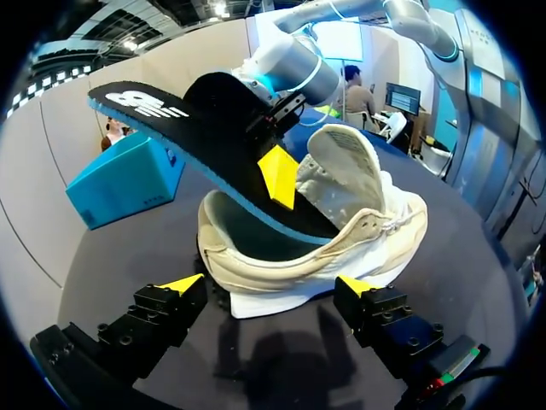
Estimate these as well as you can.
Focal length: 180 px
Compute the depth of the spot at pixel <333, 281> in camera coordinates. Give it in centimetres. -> 14.0 centimetres.
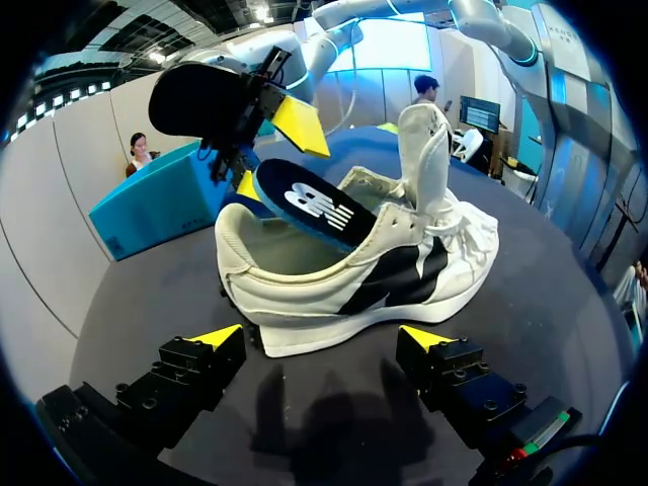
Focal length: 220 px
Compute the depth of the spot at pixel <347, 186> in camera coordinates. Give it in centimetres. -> 16.7 centimetres.
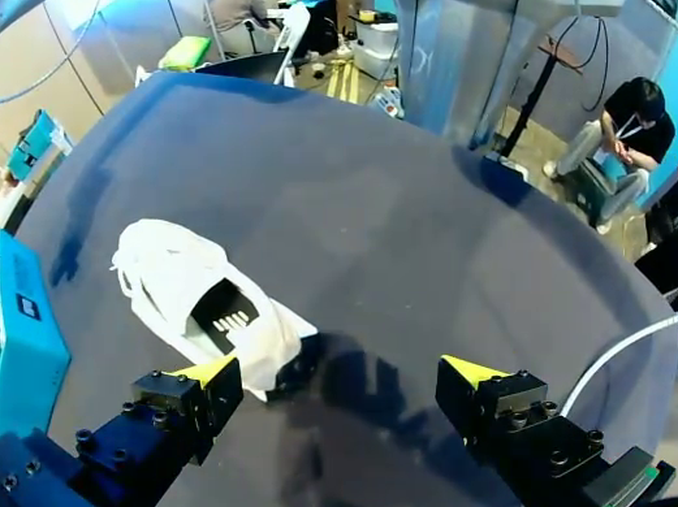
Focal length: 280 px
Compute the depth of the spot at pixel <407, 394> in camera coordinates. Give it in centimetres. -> 24.5 centimetres.
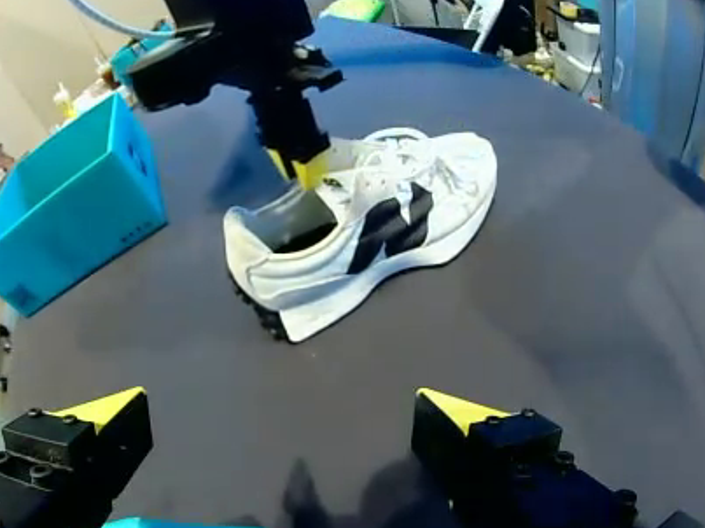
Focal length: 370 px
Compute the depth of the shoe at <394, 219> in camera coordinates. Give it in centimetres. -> 30.0 centimetres.
